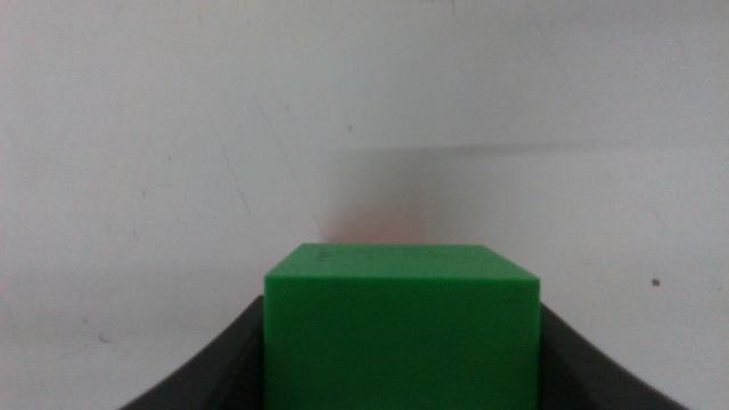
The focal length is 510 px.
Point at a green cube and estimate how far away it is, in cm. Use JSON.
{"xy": [401, 322], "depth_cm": 9.9}
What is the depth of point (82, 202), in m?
0.227
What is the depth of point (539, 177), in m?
0.227
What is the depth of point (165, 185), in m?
0.227
